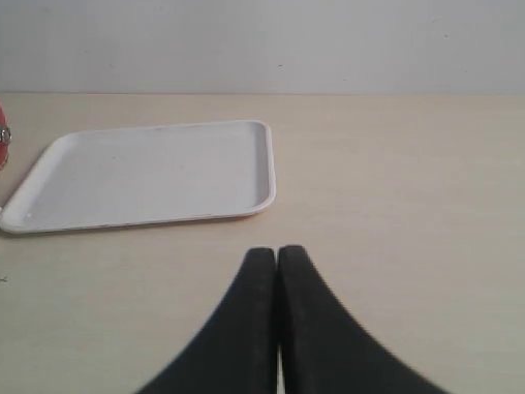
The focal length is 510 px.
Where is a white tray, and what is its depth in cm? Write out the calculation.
Position in the image: (159, 174)
Edge pixels: (22, 184), (272, 166)
Span in pixels = sqrt((272 - 22)**2 + (184 - 166)**2) = 251 px
Actual span ~ 26.4 cm
Distance from the camera = focal length * actual span / span in pixels = 510 * 26.4 / 251 = 53.6 cm
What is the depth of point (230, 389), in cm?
6.5
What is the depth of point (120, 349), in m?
0.355
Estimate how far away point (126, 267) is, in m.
0.428
